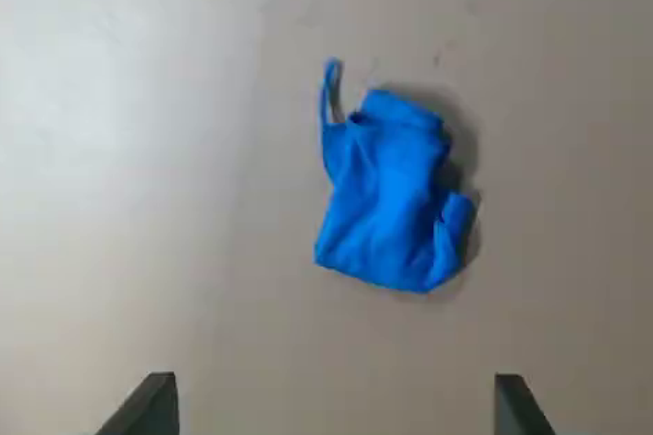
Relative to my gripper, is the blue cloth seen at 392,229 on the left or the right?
right

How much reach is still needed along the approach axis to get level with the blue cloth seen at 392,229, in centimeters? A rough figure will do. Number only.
23

